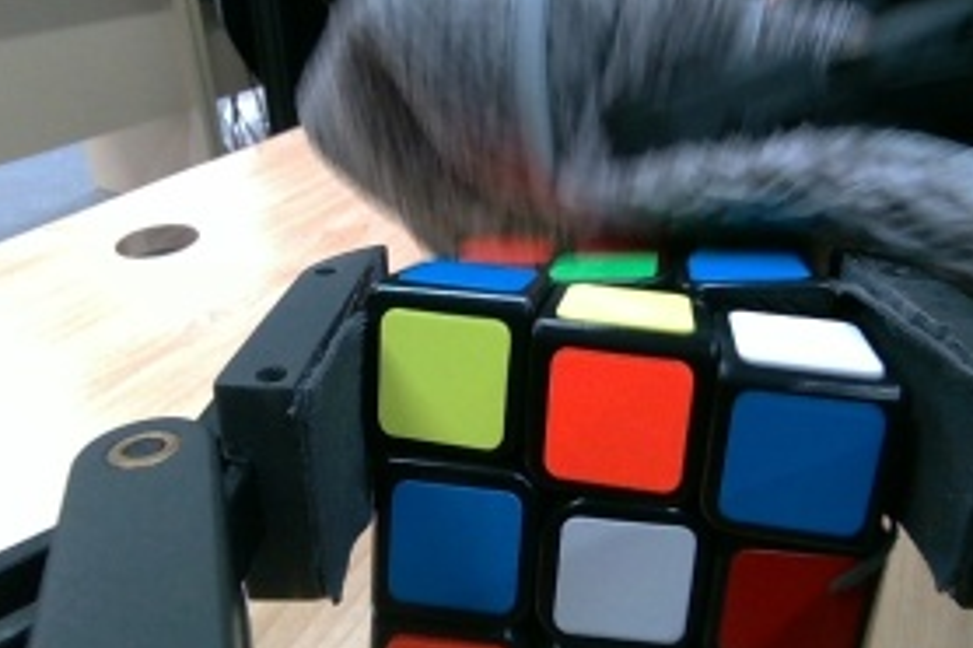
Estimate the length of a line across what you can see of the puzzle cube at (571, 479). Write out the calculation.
Actual size ≈ 5.7 cm
Edges: (376, 479), (876, 479)
Size in the image = 876 - 376 = 500 px
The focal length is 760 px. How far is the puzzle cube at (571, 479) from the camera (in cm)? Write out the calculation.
Depth = focal length · actual size / size in the image = 760 · 5.7 / 500 = 8.7 cm
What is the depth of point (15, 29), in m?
1.465
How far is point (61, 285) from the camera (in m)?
0.427
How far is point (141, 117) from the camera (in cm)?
174.3
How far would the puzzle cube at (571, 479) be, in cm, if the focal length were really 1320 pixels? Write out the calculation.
Depth = focal length · actual size / size in the image = 1320 · 5.7 / 500 = 15.0 cm
